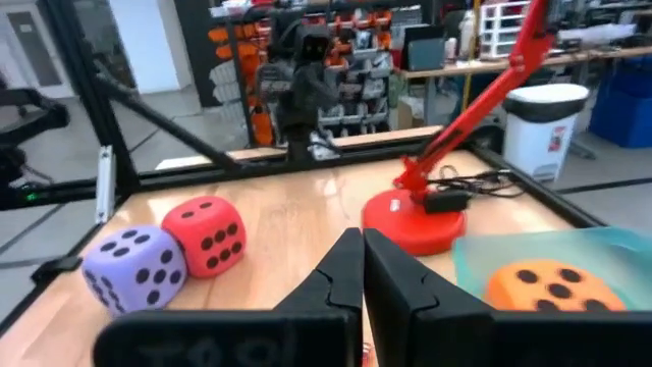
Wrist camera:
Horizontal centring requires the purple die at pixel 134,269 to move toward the right.
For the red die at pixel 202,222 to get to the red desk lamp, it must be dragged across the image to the right.
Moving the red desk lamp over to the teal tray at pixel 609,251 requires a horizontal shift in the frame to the right.
